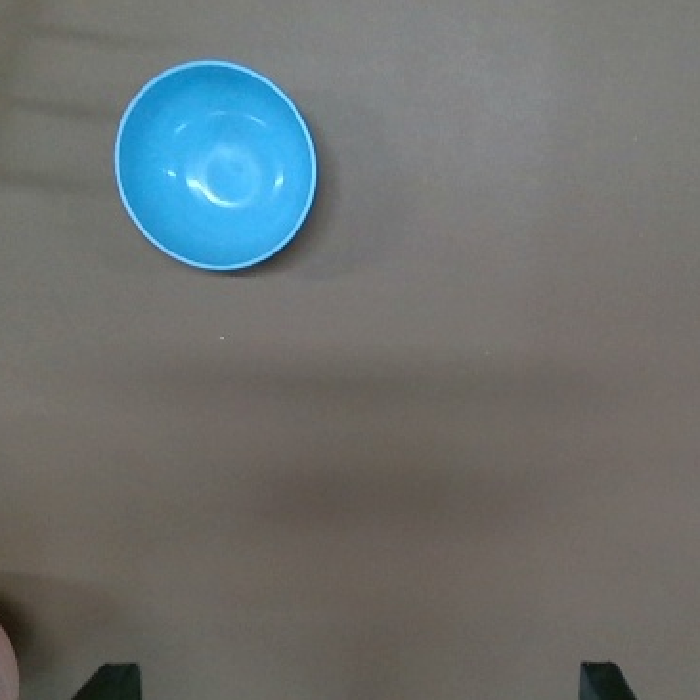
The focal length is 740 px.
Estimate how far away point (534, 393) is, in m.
0.584
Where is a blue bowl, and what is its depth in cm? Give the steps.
Pixel: (215, 150)
Edges: (216, 62), (216, 268)
Apparent size = 268 − 62 = 206 px
Physical size ≈ 13.4 cm
Depth = focal length × physical size ÷ apparent size = 740 × 13.4 ÷ 206 = 48.1 cm
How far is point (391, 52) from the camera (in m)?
0.522
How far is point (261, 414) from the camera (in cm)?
58.5
